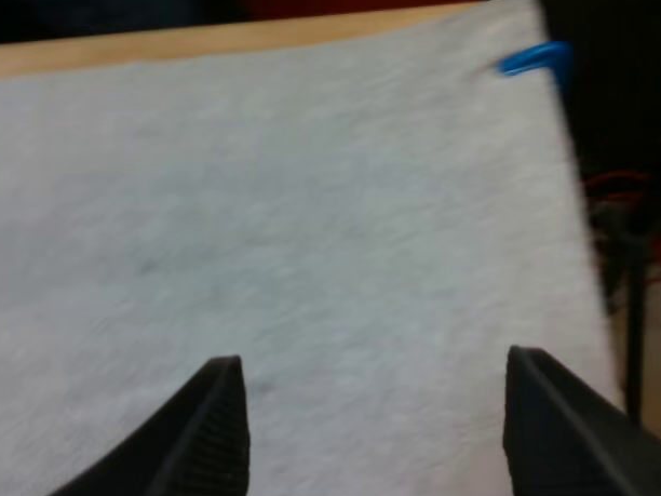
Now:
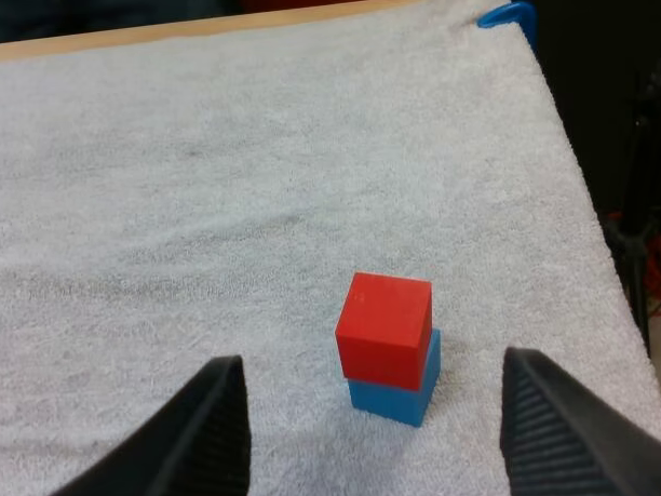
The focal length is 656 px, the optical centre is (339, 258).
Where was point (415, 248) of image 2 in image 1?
[414, 437]
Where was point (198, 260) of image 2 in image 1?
hidden
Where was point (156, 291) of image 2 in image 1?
hidden
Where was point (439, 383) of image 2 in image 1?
out of view
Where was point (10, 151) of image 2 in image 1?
out of view
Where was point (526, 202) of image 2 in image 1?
hidden
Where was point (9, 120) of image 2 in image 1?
out of view
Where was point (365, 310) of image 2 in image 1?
out of view
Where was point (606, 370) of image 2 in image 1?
out of view
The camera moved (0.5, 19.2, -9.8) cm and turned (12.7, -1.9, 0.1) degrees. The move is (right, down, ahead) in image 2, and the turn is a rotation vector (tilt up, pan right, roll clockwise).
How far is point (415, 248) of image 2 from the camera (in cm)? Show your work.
In image 1: (414, 437)
Lens distortion: small
With the camera's turn undone = (414, 437) rotated by (-12.7, 1.9, -0.1) degrees = (445, 607)
Parallax in y = 607 − 248 = 359 px
Pixels from centre = 607 − 258 = 349 px
Depth = (focal length × move down − pixels from centre × move ahead) ÷ parallax = (656 × 19.2 − 349 × (-9.8)) ÷ 359 = (12595.2 − (-3420.2)) ÷ 359 = 16015.4 ÷ 359 = 44.6 cm
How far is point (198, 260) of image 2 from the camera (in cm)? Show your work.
In image 1: hidden, so can't triangulate
Depth ≈ 46.1 cm
